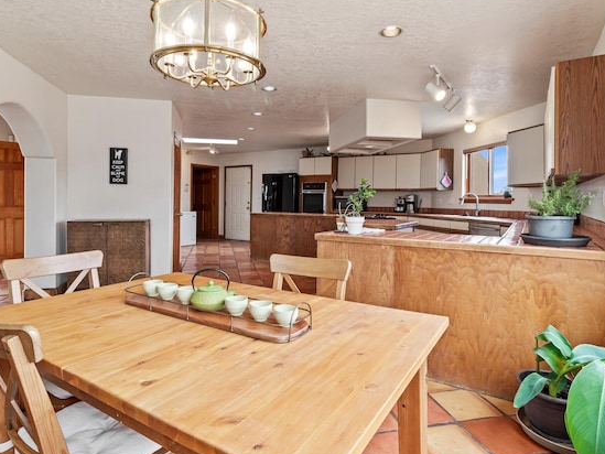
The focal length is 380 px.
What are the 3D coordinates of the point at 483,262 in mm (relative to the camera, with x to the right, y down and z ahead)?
(1053, 207, 2219)

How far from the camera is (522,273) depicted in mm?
2103

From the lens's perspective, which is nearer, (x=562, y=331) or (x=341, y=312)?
(x=341, y=312)

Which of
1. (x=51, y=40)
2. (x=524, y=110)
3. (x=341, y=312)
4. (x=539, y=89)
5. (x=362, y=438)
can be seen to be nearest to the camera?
(x=362, y=438)

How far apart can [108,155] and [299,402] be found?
14.8 feet

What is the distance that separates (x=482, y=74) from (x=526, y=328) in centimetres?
250

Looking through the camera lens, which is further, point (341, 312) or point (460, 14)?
point (460, 14)

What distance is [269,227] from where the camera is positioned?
21.3 ft

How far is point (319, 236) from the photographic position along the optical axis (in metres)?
2.85

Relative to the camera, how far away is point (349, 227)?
288 centimetres

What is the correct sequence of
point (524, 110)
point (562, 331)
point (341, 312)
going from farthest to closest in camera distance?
point (524, 110) → point (562, 331) → point (341, 312)

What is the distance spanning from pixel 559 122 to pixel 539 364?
4.31 feet

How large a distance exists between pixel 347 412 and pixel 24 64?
416 cm

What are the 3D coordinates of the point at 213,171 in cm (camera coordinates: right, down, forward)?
(-238, -149, 988)

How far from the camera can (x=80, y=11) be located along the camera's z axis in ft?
7.80

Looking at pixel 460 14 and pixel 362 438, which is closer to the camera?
pixel 362 438

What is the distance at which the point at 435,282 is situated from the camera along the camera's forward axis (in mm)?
2371

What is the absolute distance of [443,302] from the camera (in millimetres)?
2350

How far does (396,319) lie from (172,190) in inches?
159

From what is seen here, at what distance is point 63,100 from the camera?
421 cm

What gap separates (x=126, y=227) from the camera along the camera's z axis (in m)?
4.14

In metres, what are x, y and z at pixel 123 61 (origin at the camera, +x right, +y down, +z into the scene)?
(-1.58, -1.47, 3.24)

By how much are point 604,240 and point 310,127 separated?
4.57 metres
